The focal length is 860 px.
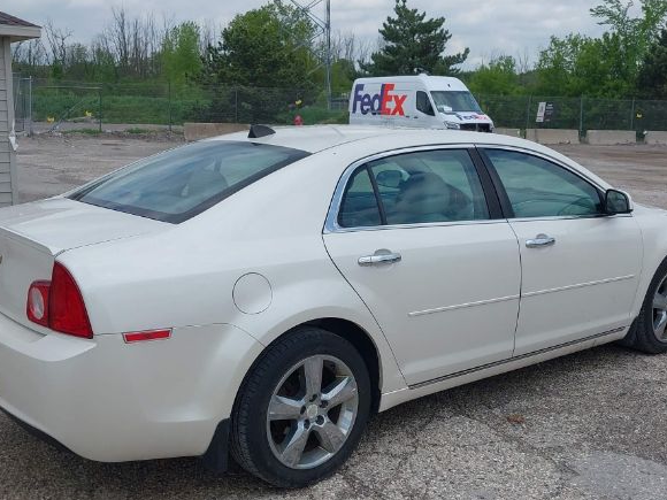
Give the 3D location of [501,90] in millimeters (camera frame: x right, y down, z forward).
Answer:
(11704, -11088, 59889)

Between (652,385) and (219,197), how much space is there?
2975 millimetres

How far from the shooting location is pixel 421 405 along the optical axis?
186 inches

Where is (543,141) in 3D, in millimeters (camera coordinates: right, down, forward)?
(9948, -5114, 40778)

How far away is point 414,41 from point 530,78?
74.4ft

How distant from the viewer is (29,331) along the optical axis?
11.1ft

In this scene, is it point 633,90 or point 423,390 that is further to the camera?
point 633,90

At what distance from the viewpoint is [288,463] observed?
11.7 ft

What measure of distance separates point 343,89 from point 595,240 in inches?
2280

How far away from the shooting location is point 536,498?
3.64m

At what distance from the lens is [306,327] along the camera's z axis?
11.8 ft

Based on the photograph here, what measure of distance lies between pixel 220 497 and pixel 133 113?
35.1 metres

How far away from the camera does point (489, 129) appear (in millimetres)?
29170

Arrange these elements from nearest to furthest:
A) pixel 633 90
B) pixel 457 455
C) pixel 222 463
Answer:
pixel 222 463
pixel 457 455
pixel 633 90

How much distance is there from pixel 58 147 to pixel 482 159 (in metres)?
25.5

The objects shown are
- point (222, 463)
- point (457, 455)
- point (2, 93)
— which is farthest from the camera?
point (2, 93)

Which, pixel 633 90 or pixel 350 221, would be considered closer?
pixel 350 221

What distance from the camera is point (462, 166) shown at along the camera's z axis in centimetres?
451

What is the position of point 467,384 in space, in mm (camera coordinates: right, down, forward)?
(788, 792, 5008)

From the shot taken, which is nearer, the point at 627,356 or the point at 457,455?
the point at 457,455

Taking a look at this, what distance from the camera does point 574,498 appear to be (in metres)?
3.64

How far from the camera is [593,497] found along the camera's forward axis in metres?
3.66

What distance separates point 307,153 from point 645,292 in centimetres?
260
